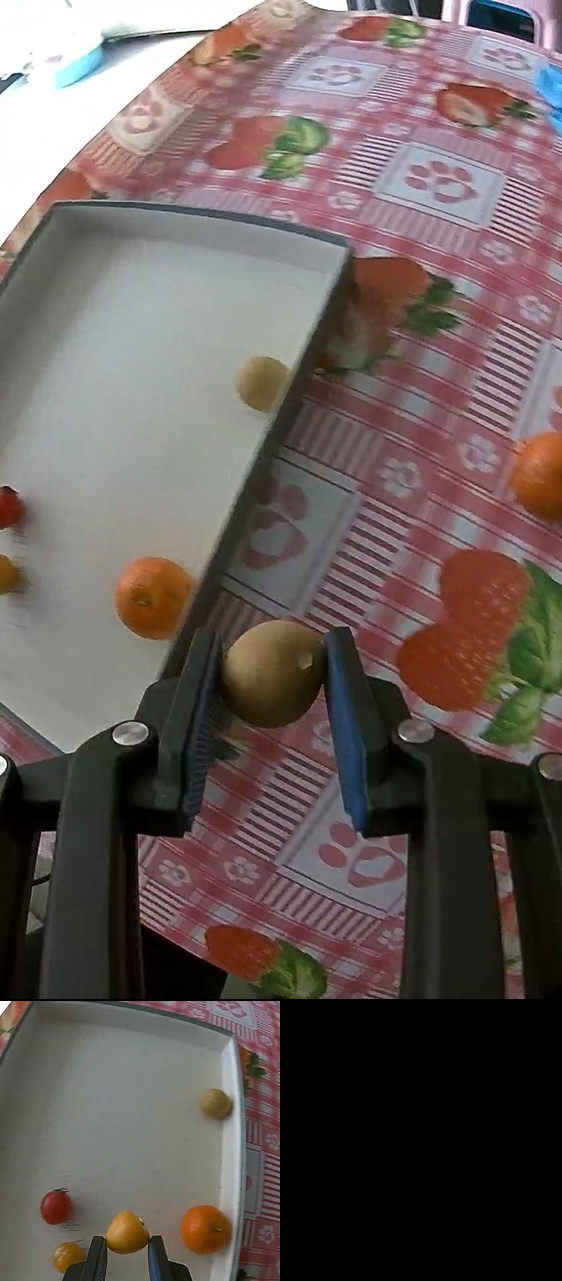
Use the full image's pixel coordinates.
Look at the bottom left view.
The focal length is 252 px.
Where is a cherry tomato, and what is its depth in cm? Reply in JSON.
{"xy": [56, 1206], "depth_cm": 17.5}
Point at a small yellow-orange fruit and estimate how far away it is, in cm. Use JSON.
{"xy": [127, 1237], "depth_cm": 11.5}
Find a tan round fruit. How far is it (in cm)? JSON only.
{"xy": [215, 1103], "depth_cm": 20.8}
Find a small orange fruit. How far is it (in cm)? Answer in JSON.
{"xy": [67, 1256], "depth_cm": 17.0}
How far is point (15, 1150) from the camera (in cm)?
19.9
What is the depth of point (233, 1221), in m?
0.184
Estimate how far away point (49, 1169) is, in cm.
20.0
